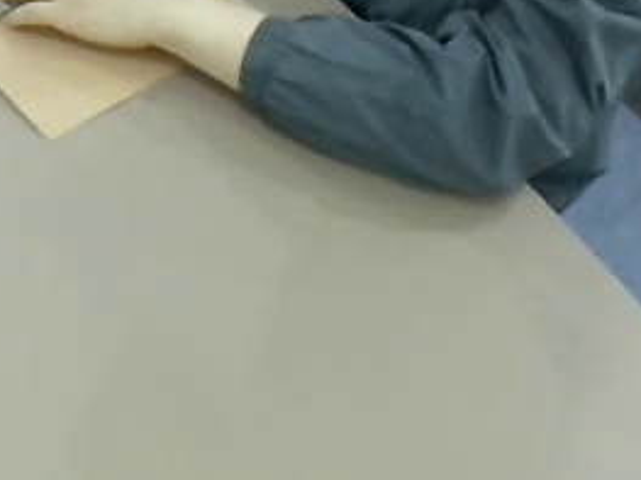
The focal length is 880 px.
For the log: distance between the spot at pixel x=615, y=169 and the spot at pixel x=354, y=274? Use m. 1.504 metres.
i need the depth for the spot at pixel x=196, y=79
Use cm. 65.6 centimetres.
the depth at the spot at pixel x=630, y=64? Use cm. 58.5 centimetres.
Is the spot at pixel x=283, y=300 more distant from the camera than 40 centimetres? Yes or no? Yes.
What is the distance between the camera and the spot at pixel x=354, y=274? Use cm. 57.5 centimetres.
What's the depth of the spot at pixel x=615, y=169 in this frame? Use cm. 192.2 centimetres.
